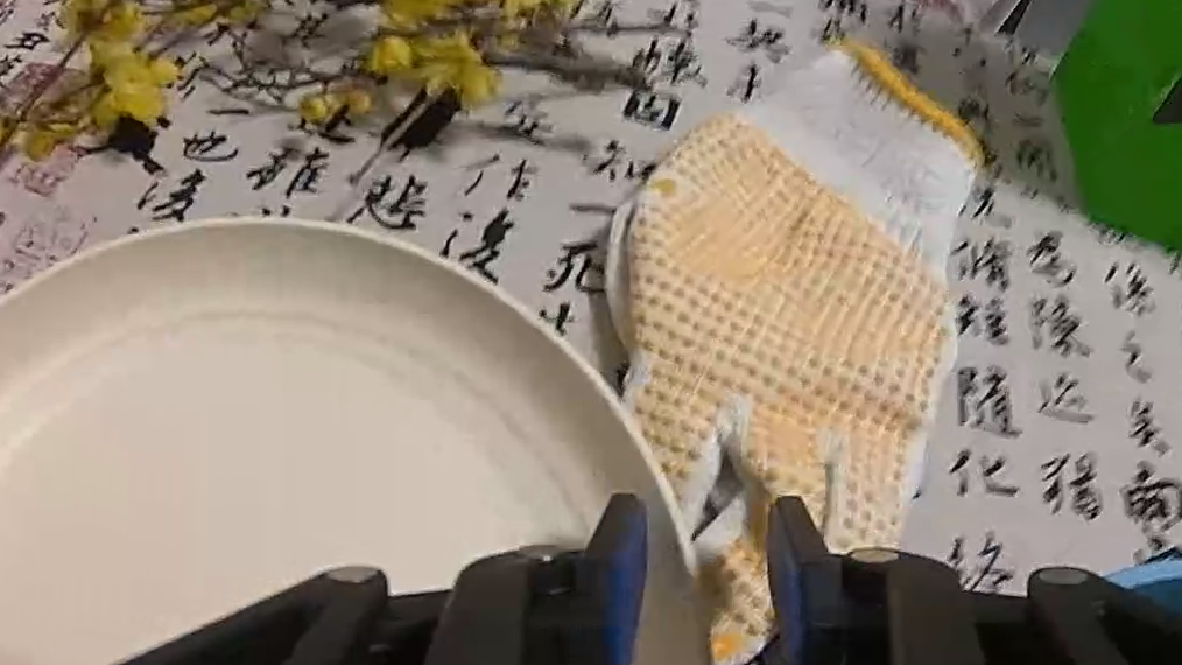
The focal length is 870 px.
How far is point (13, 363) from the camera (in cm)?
15.0
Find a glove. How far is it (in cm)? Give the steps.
Location: (779, 303)
Endpoints: (618, 330), (945, 377)
Span in the image = sqrt((945 - 618)^2 + (377 - 330)^2) = 330 px
Physical span: about 9.1 cm
Distance from the camera = focal length * physical span / span in the image = 870 * 9.1 / 330 = 24.0 cm
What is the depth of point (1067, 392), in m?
0.259
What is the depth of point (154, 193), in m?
0.229
